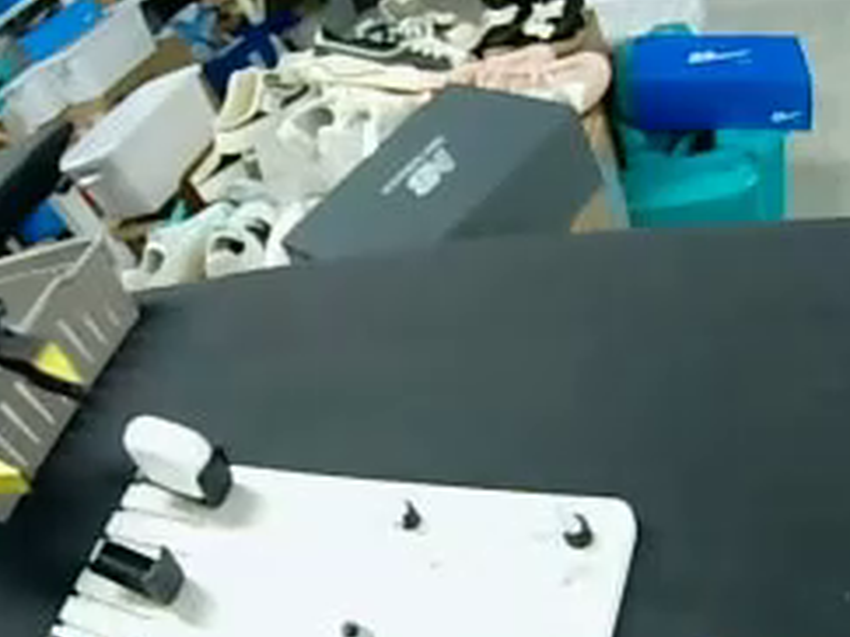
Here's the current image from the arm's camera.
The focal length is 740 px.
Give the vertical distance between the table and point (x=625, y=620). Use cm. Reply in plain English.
It's 0 centimetres up.

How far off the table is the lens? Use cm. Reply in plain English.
It's 27 centimetres up.

